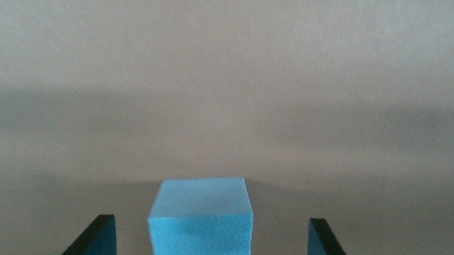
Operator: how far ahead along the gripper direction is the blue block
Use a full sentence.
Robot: Along the gripper's pointing direction, the blue block lies ahead of the fingertips by 15 millimeters.
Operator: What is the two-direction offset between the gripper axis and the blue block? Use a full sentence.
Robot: To center the blue block on the tool axis, the gripper moves 7 millimeters to the left and 11 millimeters down.
